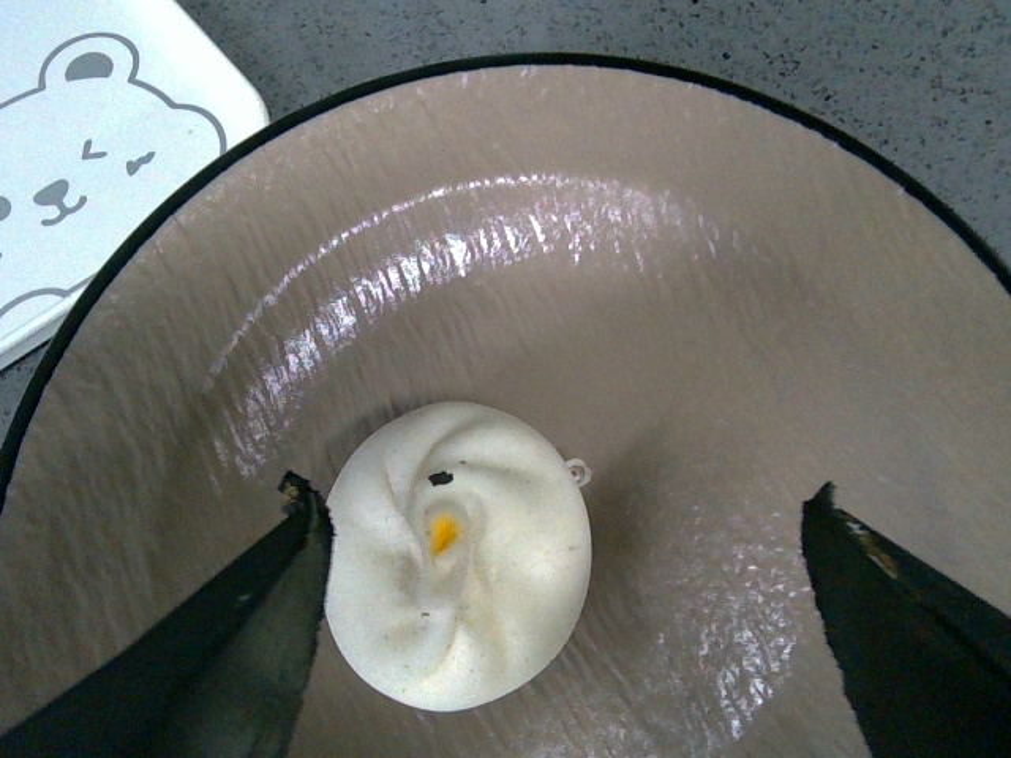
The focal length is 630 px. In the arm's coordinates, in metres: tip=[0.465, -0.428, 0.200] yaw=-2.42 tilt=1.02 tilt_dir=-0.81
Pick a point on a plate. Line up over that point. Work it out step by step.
Plate: at (631, 283)
Going straight down, the gripper lands at: (554, 553)
Error right in the image ≈ 0.021 m
Error up in the image ≈ 0.071 m
Image right, in the arm's axes = (cos(yaw), sin(yaw)) = (cos(-2.42), sin(-2.42)) = (-0.751, -0.661)
Image up, in the arm's axes = (-sin(yaw), cos(yaw)) = (0.661, -0.751)
Move = error right × image right + error up × image up = 0.021 × (-0.751, -0.661) + 0.071 × (0.661, -0.751) = (0.031, -0.067) m
Goal = tip + move = (0.465, -0.428) + (0.031, -0.067) = (0.496, -0.495) m
Length of the move = √(0.031² + (-0.067)²) = 0.074 m
Lined up before the move (within 0.02 m)? 0.074 ≥ 0.02, so no
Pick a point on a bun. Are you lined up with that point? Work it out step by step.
Bun: at (460, 578)
Going straight down, the gripper lands at: (554, 553)
Error right in the image ≈ -0.017 m
Error up in the image ≈ -0.005 m
Image right, in the arm's axes = (cos(yaw), sin(yaw)) = (cos(-2.42), sin(-2.42)) = (-0.751, -0.661)
Image up, in the arm's axes = (-sin(yaw), cos(yaw)) = (0.661, -0.751)
Move = error right × image right + error up × image up = -0.017 × (-0.751, -0.661) + (-0.005) × (0.661, -0.751) = (0.009, 0.015) m
Goal = tip + move = (0.465, -0.428) + (0.009, 0.015) = (0.474, -0.413) m
Length of the move = √(0.009² + 0.015²) = 0.017 m
Lined up (within 0.02 m)? 0.017 < 0.02, so yes
